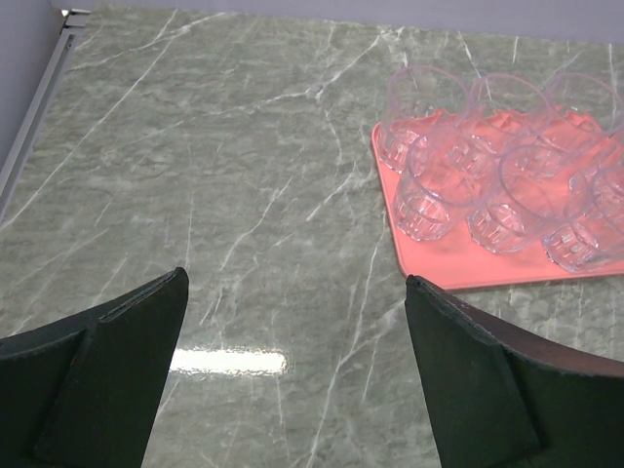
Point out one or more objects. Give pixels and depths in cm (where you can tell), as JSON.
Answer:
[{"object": "glasses", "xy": [437, 185]}, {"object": "tray", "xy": [458, 265], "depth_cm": 39.6}]

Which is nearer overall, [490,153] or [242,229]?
[242,229]

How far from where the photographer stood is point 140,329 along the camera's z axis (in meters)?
0.111

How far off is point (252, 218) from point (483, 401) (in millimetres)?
343

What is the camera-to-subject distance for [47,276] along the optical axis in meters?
0.363

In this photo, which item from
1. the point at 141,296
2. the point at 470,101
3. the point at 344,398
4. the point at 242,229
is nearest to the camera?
the point at 141,296

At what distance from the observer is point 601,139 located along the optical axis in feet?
1.579

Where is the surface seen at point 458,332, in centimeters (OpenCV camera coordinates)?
(3.7, 2.4, 9.5)

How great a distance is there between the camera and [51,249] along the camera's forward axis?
37.5 cm

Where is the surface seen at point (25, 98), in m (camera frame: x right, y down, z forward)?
(-0.361, -0.174, 0.478)

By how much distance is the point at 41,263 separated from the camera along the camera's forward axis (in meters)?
0.368

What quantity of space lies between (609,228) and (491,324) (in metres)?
0.442

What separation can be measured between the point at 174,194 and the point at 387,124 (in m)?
0.258

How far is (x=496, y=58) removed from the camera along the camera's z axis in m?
0.551

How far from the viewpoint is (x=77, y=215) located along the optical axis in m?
0.393

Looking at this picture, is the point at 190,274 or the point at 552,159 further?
the point at 552,159

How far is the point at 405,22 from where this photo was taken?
1.860ft

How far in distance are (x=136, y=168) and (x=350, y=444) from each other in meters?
0.354
